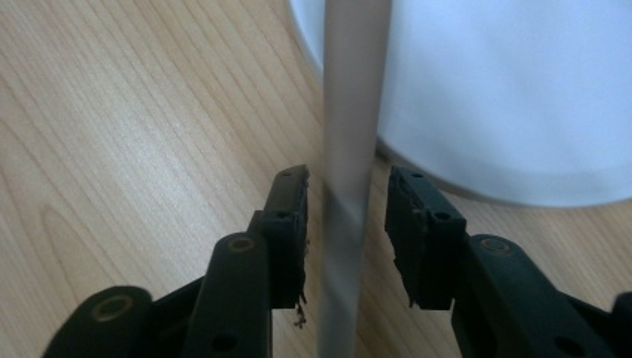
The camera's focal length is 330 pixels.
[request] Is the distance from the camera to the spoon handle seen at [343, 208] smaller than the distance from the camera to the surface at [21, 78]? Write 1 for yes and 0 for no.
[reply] 1
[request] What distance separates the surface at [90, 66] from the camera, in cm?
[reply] About 13 cm.
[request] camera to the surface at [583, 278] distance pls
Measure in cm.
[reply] About 13 cm.
